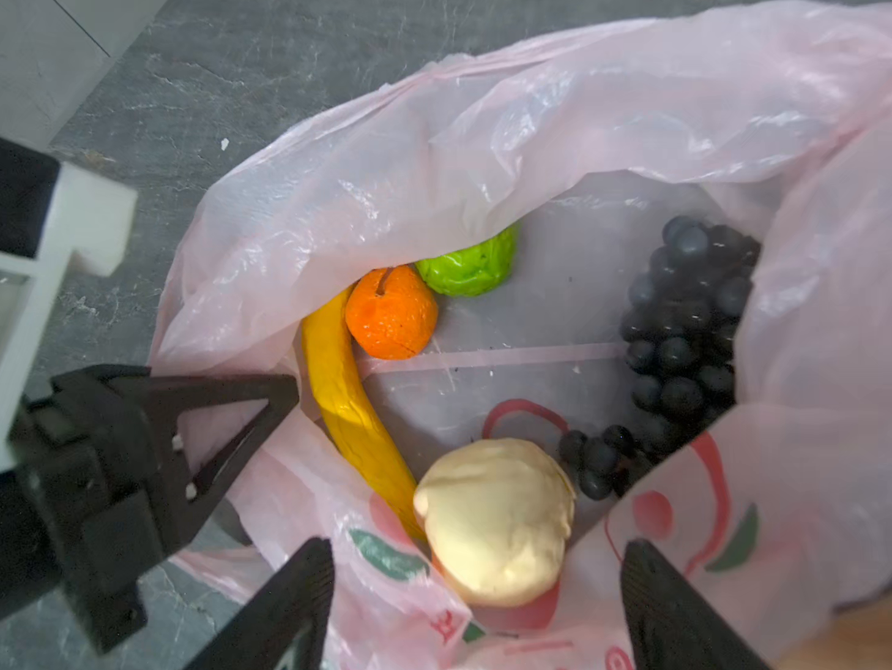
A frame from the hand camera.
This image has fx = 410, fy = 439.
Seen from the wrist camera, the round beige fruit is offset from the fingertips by 9 millimetres right.
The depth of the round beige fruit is 174 millimetres.
